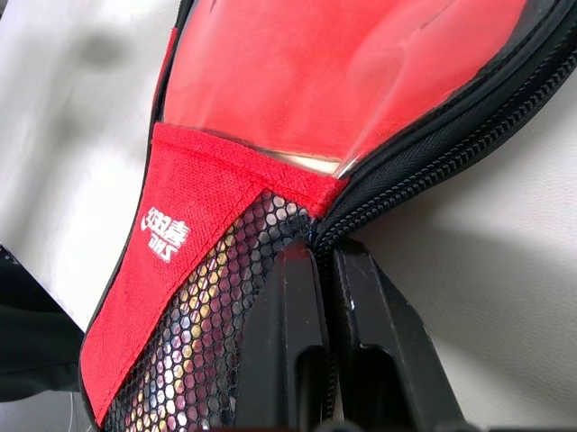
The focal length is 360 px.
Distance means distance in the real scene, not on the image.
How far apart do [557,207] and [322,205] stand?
60 millimetres

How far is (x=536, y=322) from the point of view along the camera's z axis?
87 millimetres

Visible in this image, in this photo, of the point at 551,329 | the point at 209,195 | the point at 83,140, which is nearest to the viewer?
the point at 551,329

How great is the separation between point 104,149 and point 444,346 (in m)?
0.256

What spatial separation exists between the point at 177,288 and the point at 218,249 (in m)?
0.022

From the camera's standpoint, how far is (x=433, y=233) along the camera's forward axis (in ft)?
0.333

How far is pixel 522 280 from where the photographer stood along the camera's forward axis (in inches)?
3.51

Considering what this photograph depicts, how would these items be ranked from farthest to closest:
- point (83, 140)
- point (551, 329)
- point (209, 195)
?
point (83, 140)
point (209, 195)
point (551, 329)

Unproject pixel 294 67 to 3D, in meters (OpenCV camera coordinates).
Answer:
(0.004, -0.050, 0.118)

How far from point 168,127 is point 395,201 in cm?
9.7

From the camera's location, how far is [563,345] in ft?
0.273

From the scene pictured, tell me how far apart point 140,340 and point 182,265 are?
0.033 m

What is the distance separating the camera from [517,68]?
0.237 feet

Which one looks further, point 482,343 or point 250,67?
point 250,67

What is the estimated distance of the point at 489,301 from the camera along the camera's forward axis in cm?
9.2

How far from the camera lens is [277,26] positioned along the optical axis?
0.124m

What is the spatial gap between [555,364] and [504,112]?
61 millimetres

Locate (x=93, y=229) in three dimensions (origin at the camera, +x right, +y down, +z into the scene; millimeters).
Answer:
(-131, 9, 242)

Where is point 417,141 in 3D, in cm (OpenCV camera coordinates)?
(2.9, -1.6, 7.7)

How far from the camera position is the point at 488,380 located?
0.294 ft

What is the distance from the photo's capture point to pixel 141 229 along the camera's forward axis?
14.7 centimetres

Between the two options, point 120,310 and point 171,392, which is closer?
point 171,392

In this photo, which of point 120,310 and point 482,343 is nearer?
point 482,343
